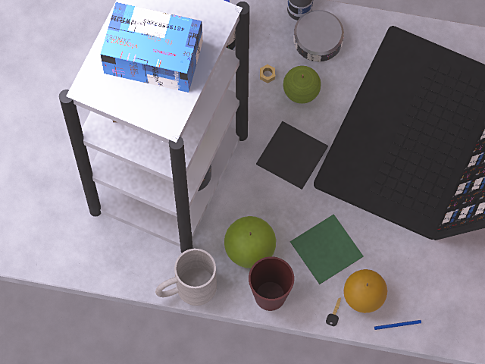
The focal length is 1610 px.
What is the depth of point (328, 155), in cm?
268.7
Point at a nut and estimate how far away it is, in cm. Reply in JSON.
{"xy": [267, 69], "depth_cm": 274.5}
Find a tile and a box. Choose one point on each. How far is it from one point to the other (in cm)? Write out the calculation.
Tile: at (326, 249), depth ~ 264.1 cm
Box: at (151, 47), depth ~ 216.0 cm
Gap across the image ~ 39.0 cm
Depth gap = 264.1 - 216.0 = 48.1 cm
Straight-line distance = sqrt(gap across the image**2 + depth gap**2) = sqrt(39.0**2 + 48.1**2) = 61.9 cm
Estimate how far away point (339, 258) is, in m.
2.636
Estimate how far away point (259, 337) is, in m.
3.436
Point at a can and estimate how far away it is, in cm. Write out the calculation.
Location: (318, 36)
Opposite edges: (314, 61), (322, 11)
Apparent size = sqrt((322 - 314)**2 + (61 - 11)**2) = 51 px
Actual size ~ 8.8 cm
Distance = focal length * actual size / apparent size = 1610 * 8.8 / 51 = 277.8 cm
